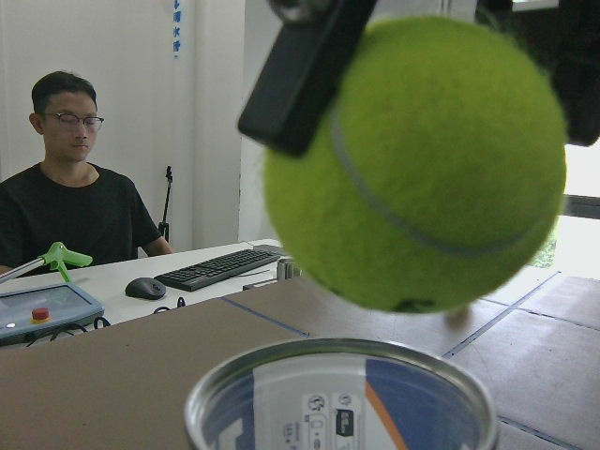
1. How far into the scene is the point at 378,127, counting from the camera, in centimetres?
11.4 centimetres
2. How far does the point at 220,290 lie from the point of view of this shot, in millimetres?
1160 millimetres
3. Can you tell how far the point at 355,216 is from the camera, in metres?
0.122 metres
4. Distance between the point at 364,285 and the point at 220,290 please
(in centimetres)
105.3 centimetres
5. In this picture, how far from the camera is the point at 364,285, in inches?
5.6 inches
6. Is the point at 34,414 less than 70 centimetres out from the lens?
yes
